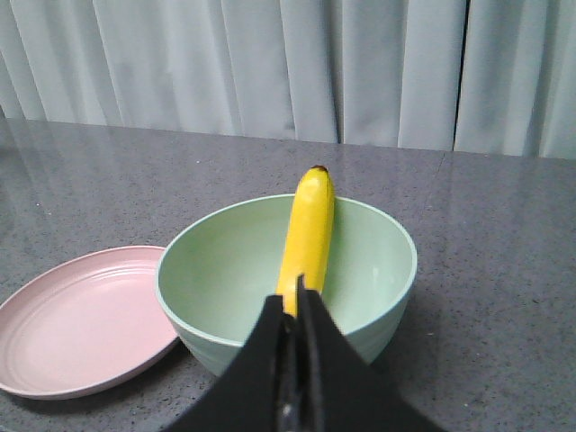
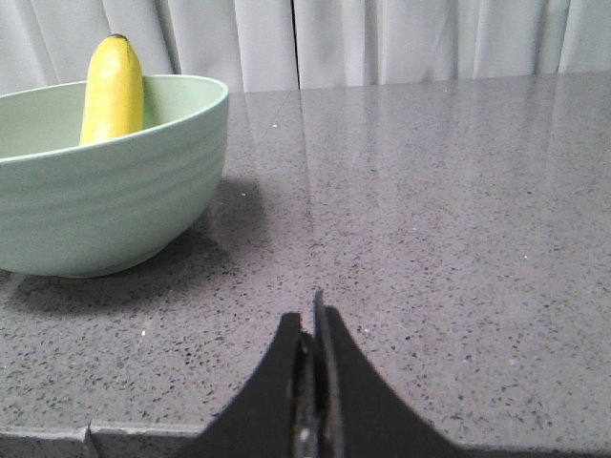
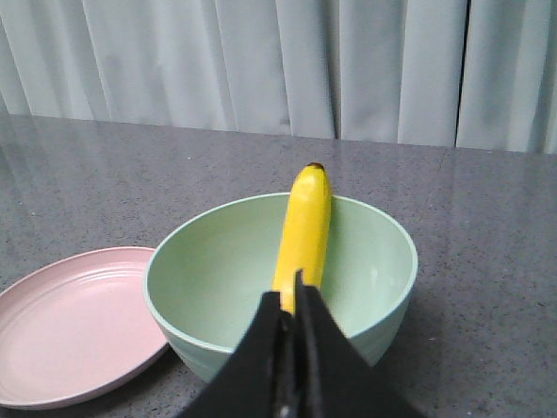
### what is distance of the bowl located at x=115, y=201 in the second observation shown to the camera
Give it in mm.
Approximately 235 mm

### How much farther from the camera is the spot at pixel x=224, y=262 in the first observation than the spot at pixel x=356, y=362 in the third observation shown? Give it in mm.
335 mm

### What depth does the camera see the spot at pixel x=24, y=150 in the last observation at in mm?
Approximately 910 mm

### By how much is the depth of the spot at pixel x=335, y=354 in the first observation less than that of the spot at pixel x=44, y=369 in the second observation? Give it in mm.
145 mm

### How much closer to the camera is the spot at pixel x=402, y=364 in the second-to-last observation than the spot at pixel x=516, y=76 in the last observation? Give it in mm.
448 mm

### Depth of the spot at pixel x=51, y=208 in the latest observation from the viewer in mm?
Approximately 675 mm

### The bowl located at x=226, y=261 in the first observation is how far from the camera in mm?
Approximately 416 mm

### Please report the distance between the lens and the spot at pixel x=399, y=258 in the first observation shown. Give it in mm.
Approximately 353 mm

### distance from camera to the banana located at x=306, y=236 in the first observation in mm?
Approximately 380 mm

